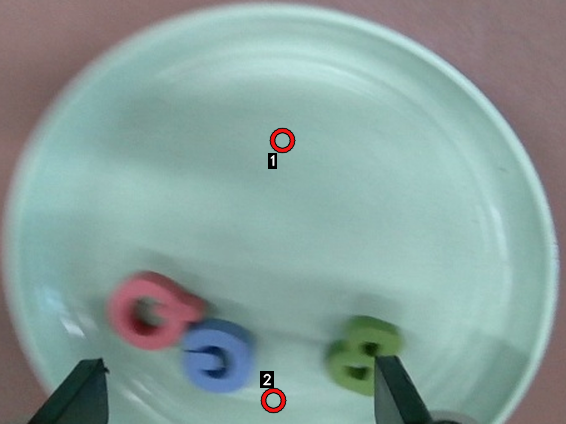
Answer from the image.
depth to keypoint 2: 8.3 inches
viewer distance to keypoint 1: 7.1 inches
